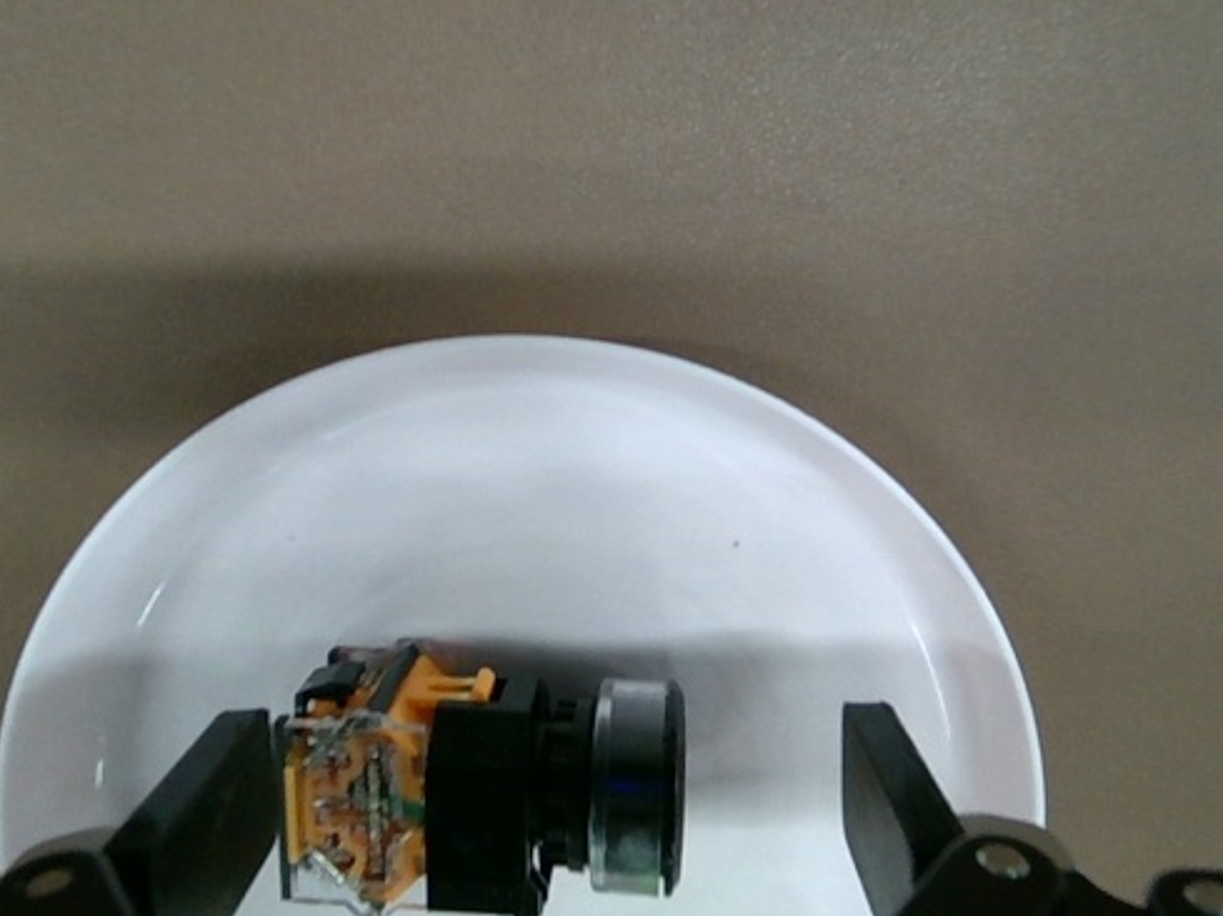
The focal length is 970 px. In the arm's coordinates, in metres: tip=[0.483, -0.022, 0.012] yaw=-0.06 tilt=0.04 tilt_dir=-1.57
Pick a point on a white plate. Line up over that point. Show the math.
White plate: at (561, 506)
Where the gripper would land: (557, 724)
Offset right in the image ≈ 0.001 m
Offset up in the image ≈ 0.033 m
Image right, in the arm's axes = (cos(yaw), sin(yaw)) = (cos(-0.06), sin(-0.06)) = (0.998, -0.060)
Image up, in the arm's axes = (-sin(yaw), cos(yaw)) = (0.060, 0.998)
Move = offset right * image right + offset up * image up = 0.001 * (0.998, -0.060) + 0.033 * (0.060, 0.998) = (0.003, 0.033) m
Target = tip + move = (0.483, -0.022) + (0.003, 0.033) = (0.486, 0.011) m
Length of the move = sqrt(0.003^2 + 0.033^2) = 0.033 m
Already lined up (within 0.02 m)? 0.033 >= 0.02, so no
